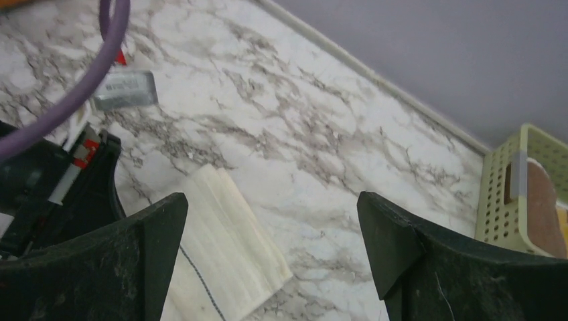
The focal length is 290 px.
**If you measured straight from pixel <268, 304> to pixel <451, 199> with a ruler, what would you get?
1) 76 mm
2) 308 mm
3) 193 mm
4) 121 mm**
2) 308 mm

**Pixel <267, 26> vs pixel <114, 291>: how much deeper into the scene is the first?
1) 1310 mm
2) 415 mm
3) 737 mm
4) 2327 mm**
2) 415 mm

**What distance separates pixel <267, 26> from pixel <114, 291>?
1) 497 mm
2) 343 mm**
1) 497 mm

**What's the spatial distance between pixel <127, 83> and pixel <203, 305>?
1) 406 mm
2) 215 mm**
2) 215 mm

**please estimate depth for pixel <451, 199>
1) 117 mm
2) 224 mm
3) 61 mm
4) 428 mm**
4) 428 mm

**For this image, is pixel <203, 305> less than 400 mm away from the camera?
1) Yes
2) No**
1) Yes

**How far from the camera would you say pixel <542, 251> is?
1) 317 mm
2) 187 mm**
1) 317 mm

